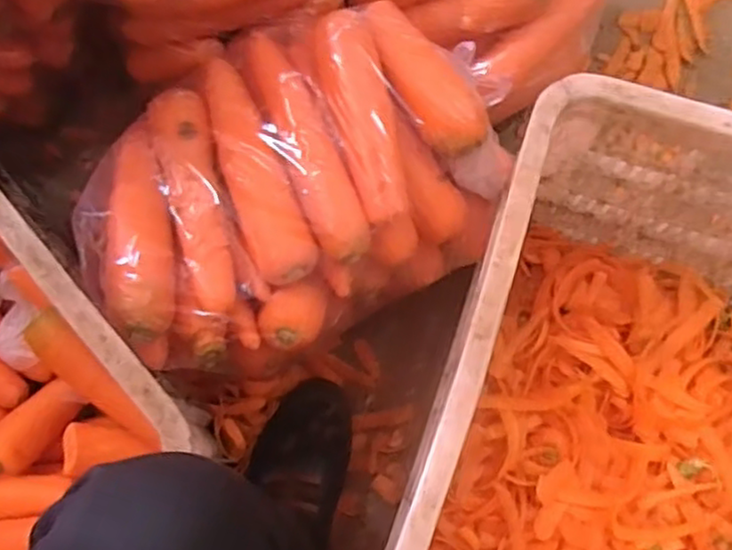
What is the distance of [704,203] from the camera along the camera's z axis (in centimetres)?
58.9

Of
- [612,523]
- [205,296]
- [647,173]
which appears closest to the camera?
[205,296]

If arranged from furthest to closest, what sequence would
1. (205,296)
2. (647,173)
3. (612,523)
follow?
(612,523) → (647,173) → (205,296)

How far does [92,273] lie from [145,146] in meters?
0.115

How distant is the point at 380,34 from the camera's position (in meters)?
0.561

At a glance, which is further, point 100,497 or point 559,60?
point 559,60

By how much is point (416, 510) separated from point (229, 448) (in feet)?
0.905

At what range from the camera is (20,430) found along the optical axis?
618 millimetres

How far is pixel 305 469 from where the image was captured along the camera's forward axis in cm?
64.0

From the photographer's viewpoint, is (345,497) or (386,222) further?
(345,497)

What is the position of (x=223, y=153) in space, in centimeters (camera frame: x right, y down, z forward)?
(-11.1, -9.5, 55.0)

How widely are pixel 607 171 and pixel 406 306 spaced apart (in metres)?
0.240

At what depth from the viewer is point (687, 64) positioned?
0.816m

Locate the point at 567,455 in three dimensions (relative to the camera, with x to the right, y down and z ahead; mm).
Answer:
(183, 164, 653)

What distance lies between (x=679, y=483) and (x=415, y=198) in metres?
0.357

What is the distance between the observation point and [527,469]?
0.655 metres

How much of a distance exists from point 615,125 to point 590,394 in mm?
262

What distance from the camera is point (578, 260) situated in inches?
27.84

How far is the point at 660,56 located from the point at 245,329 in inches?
22.70

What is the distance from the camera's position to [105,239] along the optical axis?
52.5cm

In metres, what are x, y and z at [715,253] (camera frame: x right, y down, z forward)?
(0.316, -0.020, 0.657)

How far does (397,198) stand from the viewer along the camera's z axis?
54.0cm

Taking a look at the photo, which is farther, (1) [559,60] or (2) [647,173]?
(1) [559,60]
